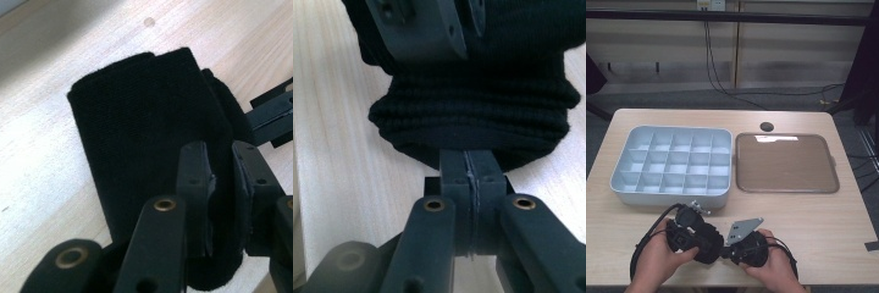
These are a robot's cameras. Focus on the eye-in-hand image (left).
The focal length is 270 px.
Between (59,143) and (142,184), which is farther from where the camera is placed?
(59,143)

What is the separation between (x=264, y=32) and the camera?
0.160 meters

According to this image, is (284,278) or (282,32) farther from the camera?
(282,32)

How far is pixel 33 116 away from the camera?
14.2 cm

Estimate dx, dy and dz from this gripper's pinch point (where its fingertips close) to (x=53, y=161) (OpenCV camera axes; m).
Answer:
(-0.074, 0.000, 0.030)

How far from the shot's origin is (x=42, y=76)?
0.473 ft

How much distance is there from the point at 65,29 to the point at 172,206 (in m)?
0.121

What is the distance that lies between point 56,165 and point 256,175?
0.330ft

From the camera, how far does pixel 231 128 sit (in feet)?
0.345

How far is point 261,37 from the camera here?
160mm

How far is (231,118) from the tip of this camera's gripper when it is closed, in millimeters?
21

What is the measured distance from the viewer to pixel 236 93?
154mm

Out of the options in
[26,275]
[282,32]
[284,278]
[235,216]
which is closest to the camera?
[284,278]

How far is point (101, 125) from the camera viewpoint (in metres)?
0.104

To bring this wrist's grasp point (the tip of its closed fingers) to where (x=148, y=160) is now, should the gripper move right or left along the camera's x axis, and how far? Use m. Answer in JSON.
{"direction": "left", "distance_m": 0.028}

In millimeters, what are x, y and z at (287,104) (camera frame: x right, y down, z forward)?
(69, -21, 120)

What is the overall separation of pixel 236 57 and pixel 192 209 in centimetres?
11.9

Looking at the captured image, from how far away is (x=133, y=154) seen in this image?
10.2 centimetres

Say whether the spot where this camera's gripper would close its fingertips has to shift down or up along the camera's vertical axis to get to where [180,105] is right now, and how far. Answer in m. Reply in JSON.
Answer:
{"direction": "up", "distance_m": 0.023}

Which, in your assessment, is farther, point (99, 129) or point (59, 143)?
point (59, 143)

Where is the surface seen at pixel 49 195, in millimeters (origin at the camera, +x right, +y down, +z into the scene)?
(-46, 24, 139)

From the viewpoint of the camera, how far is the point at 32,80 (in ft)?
0.471

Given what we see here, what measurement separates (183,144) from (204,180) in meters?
0.027

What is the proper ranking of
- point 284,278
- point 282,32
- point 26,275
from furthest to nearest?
point 282,32 > point 26,275 > point 284,278

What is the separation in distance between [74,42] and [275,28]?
0.124 metres

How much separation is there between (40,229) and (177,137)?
0.084m

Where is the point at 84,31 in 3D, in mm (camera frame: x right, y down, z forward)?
(-32, -62, 149)
